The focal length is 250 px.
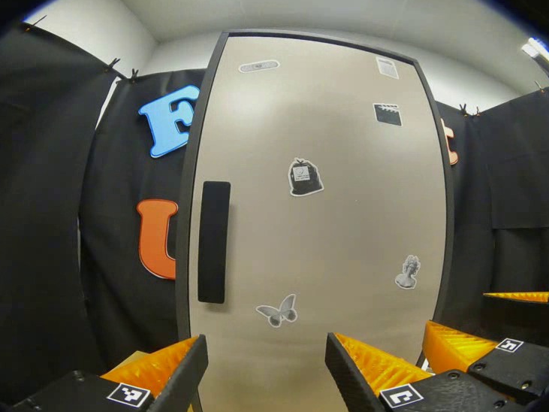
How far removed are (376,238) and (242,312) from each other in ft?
0.61

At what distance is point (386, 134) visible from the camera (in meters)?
0.29

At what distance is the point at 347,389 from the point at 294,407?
10.36 inches

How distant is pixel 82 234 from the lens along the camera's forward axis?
2.218 feet

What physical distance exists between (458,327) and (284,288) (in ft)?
3.50

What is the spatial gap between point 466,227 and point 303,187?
93.9 cm

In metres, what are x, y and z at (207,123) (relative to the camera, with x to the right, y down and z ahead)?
(-0.082, -0.119, 0.278)

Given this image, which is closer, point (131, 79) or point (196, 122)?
point (196, 122)

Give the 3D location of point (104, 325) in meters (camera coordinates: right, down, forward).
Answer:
(-0.656, 0.487, 0.638)

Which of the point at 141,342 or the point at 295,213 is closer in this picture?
the point at 295,213

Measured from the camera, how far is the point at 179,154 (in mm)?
786

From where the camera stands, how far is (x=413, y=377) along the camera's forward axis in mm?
67

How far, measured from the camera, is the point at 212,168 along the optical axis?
26.8 cm

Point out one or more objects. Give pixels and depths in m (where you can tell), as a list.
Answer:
- black booth wall (13, 222)
- shut cabinet door (313, 237): 0.264 m
- butterfly sticker (275, 314): 0.246 m

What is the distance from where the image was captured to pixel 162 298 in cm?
68.2

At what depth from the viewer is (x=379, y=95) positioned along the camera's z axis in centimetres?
30.3

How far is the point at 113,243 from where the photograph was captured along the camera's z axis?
0.69 meters
